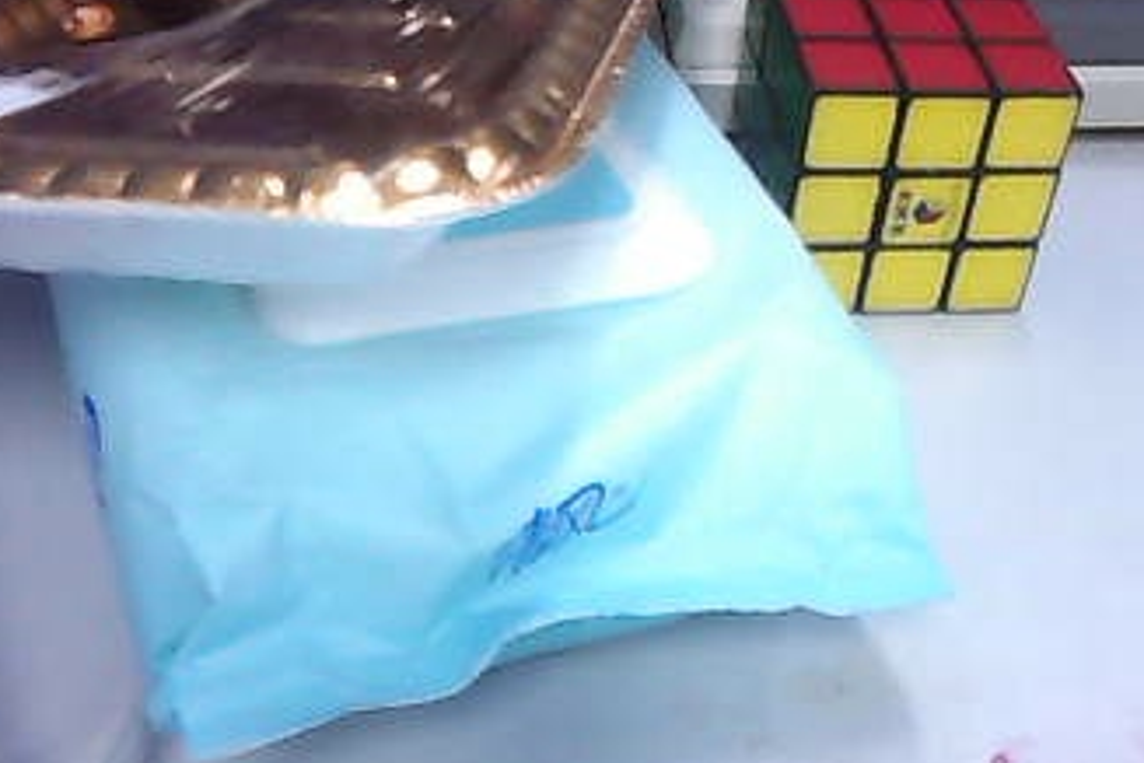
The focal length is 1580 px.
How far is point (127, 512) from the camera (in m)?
0.221
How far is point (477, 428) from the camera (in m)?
0.233
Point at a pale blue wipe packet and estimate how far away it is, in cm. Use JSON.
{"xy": [358, 523], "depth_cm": 22.1}
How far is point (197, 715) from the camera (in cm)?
21.2
